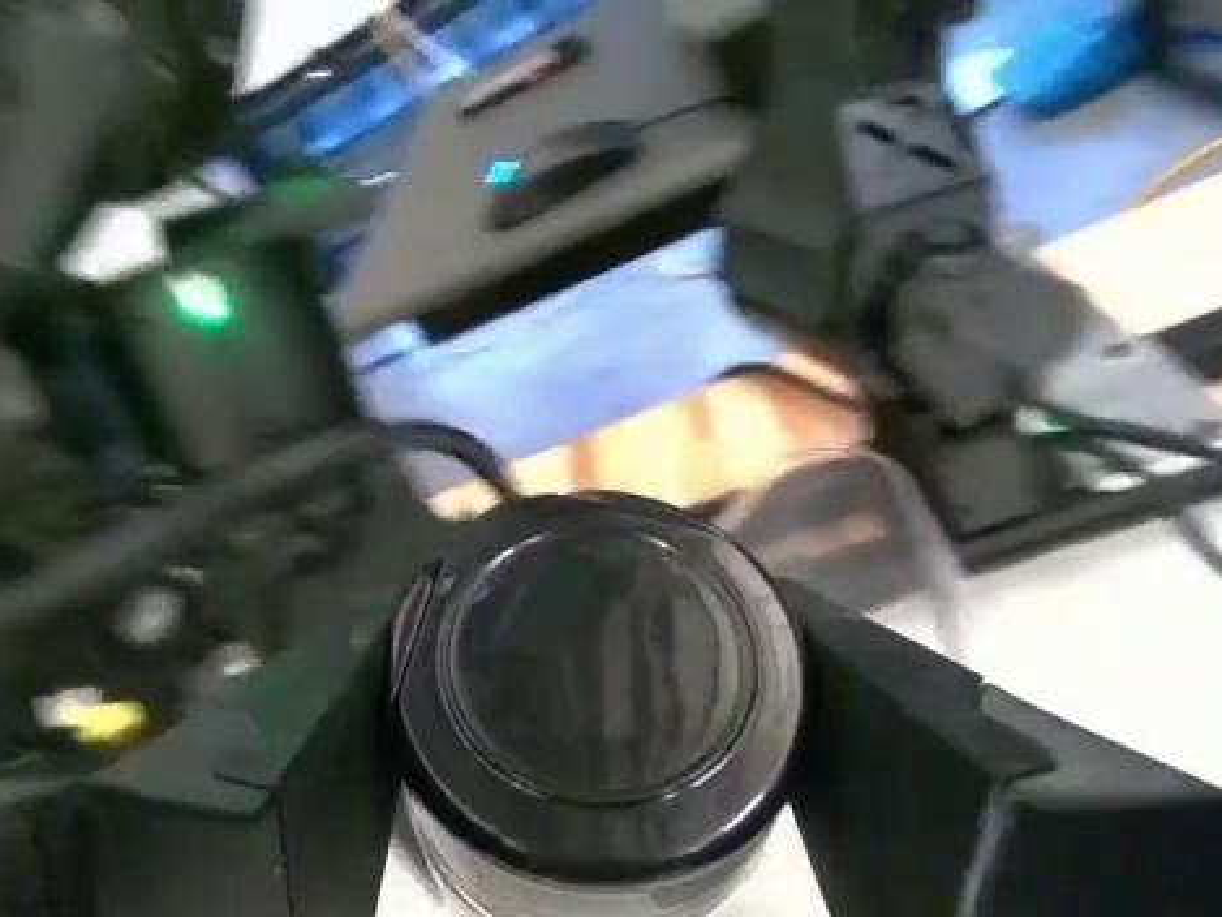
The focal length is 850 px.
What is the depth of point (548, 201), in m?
0.631
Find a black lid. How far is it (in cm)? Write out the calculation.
Pixel: (603, 689)
Opposite edges: (399, 689), (801, 689)
Span in pixels = 801 - 399 = 402 px
Actual span: about 4.0 cm
Distance = focal length * actual span / span in pixels = 850 * 4.0 / 402 = 8.5 cm
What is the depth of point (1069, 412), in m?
0.300
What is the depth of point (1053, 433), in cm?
29.8
